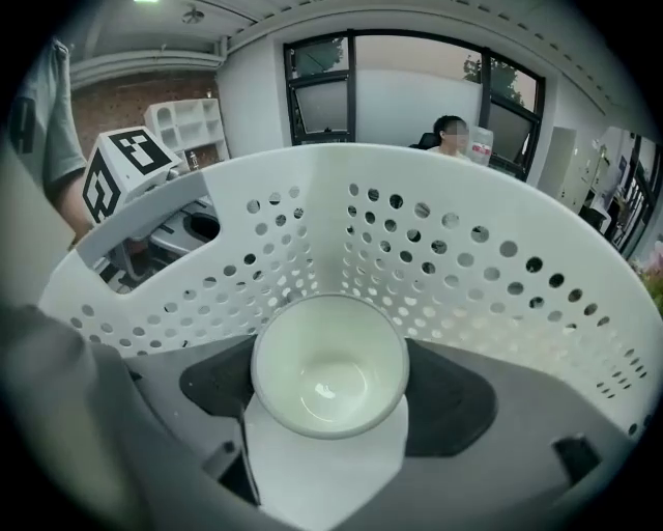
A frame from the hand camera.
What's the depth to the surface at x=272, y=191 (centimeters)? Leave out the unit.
9.2
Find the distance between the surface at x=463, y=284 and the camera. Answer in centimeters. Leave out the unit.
8.3
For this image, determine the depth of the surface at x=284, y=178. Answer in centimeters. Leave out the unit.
9.4
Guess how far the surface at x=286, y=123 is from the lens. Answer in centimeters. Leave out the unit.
175.9
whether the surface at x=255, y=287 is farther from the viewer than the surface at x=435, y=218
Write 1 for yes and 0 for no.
1
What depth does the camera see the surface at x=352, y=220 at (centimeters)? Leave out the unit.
11.5
